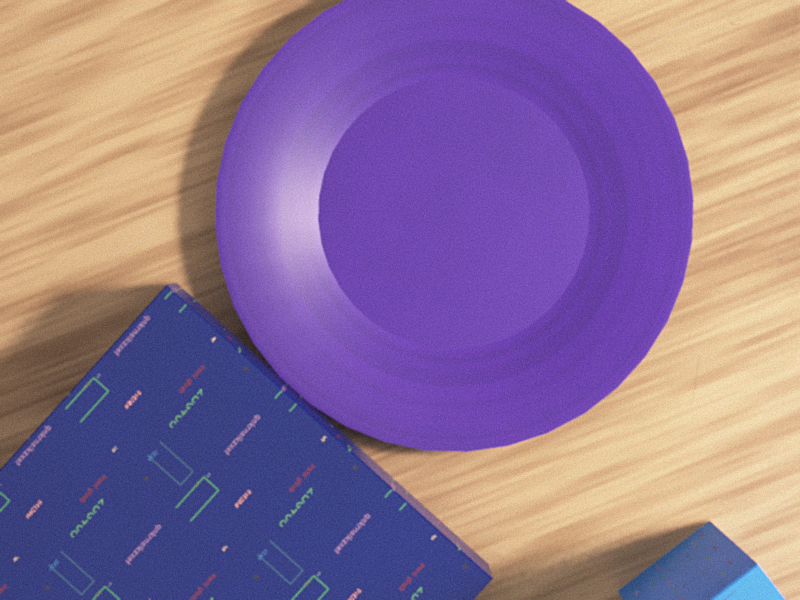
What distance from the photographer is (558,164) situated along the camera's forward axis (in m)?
1.251

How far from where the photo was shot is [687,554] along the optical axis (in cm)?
121.9

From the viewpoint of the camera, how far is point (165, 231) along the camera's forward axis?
4.120 feet

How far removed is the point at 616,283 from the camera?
4.088 feet

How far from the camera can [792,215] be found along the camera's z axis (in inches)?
49.45

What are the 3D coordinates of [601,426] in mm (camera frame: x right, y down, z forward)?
(101, 63, 1259)

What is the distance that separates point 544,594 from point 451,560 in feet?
0.252

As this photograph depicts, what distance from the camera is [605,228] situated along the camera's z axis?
1249 millimetres

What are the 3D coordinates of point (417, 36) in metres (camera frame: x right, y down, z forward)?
(0.009, -0.130, 1.242)

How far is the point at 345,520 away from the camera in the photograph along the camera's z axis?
3.952ft

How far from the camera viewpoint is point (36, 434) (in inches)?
47.38

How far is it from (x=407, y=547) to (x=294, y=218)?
17.4 cm

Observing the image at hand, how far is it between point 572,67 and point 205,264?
20.7cm

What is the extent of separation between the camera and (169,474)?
1.204 metres

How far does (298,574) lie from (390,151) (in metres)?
0.215

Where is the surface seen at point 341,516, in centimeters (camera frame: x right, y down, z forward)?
(-2.8, 10.4, 120.5)

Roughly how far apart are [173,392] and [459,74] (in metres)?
0.214

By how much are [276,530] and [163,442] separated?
6.9 cm
